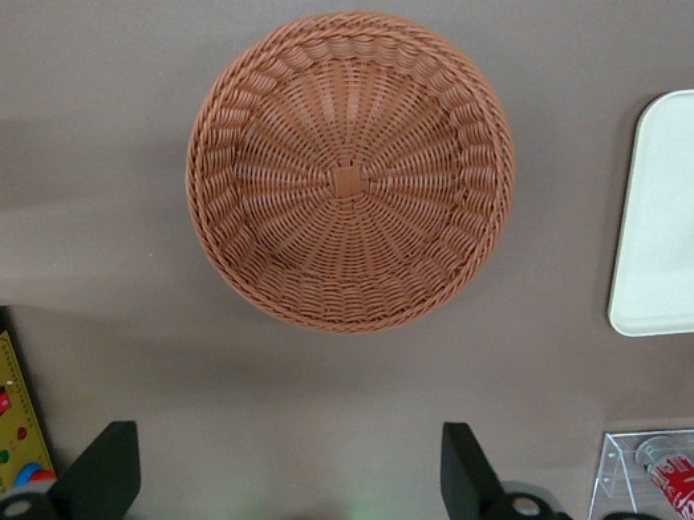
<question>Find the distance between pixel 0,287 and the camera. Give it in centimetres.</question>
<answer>Around 54.4 centimetres.</answer>
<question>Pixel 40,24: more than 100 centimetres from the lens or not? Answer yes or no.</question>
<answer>no</answer>
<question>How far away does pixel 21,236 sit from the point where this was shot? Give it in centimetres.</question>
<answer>52.3 centimetres from the camera.</answer>
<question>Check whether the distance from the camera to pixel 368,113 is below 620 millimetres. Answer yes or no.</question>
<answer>yes</answer>
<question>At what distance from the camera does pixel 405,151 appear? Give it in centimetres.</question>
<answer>Approximately 49.1 centimetres.</answer>
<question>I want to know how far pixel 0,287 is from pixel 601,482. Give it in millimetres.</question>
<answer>Somewhere around 771 millimetres.</answer>
